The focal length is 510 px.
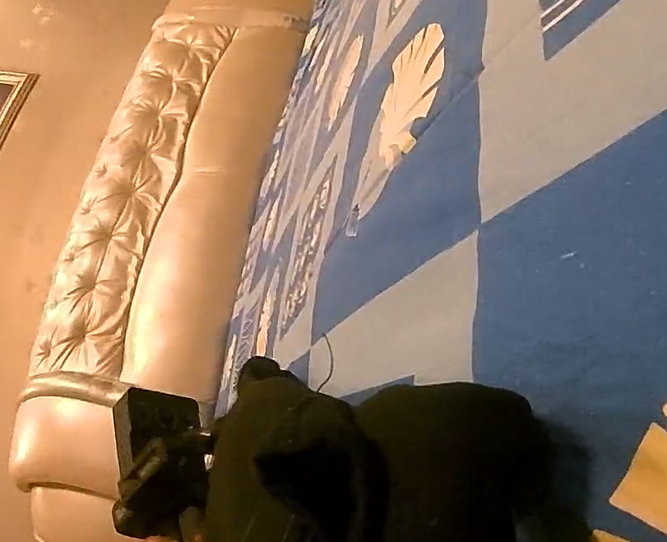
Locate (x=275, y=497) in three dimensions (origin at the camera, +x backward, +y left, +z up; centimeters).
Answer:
(-9.6, 1.3, -4.5)

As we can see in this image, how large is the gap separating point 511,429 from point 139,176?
1.474 m

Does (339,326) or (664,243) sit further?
(339,326)

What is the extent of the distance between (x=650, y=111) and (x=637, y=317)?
47mm

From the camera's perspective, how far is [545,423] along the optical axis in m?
0.104

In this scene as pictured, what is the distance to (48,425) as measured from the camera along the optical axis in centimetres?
108.7

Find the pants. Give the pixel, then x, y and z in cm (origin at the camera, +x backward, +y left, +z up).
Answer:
(433, 465), at (-9.1, -1.9, -3.7)

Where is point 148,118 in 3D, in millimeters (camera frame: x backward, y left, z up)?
(-1473, 588, 483)

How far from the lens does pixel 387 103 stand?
13.11 inches

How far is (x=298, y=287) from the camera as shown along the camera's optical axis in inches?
18.94

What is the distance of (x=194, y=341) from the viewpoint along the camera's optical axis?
120.9 cm

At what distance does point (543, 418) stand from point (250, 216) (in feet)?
4.219

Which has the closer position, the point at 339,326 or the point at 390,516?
the point at 390,516

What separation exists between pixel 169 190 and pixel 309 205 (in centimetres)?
93.3

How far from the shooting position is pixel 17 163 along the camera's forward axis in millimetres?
1559

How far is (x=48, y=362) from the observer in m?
1.189

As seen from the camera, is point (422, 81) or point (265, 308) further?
point (265, 308)

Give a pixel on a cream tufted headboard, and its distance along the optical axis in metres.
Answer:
[145,219], 1.347 metres

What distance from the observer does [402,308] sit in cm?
20.6
